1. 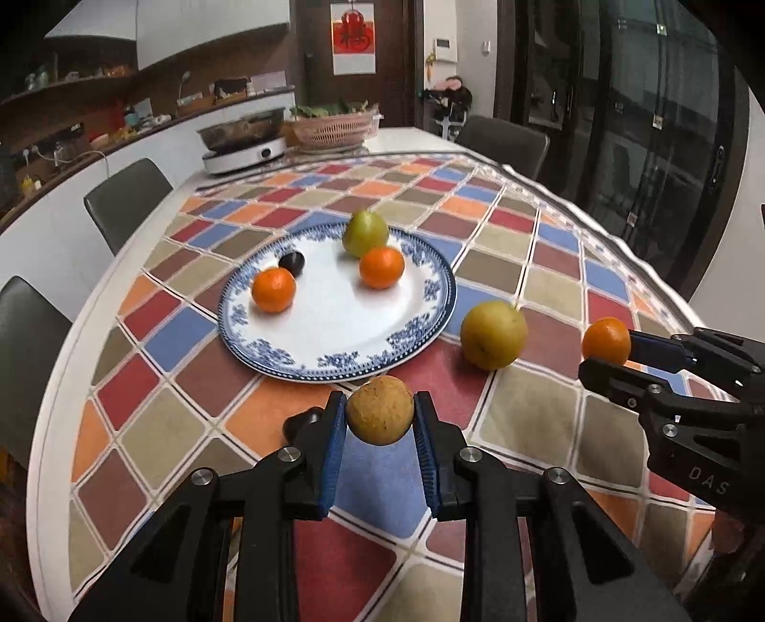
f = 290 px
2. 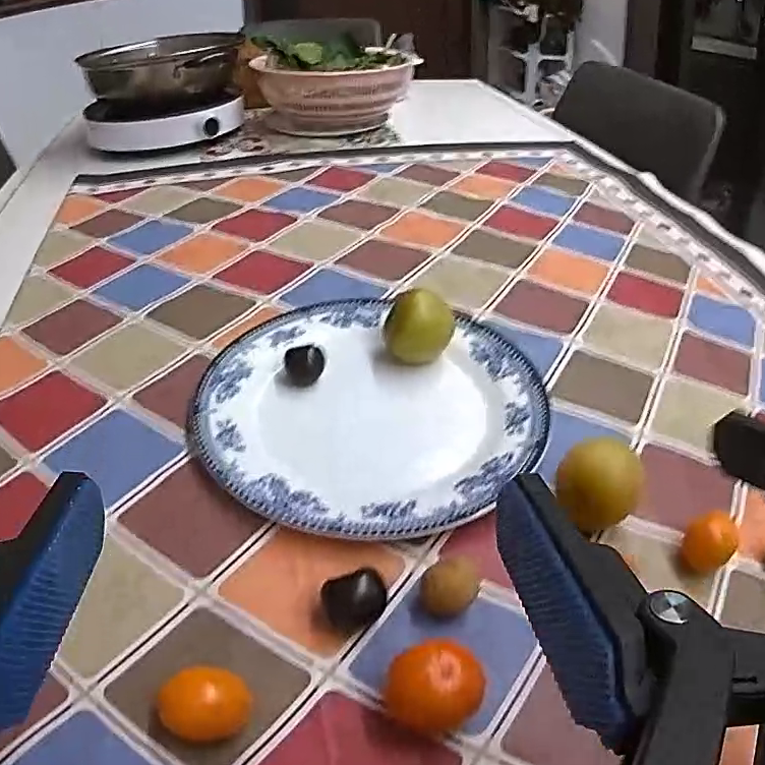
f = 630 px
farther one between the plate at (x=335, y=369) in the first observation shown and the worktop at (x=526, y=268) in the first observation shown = worktop
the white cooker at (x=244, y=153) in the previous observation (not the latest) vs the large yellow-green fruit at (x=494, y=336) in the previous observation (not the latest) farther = white cooker
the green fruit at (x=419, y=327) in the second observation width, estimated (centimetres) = 4.5
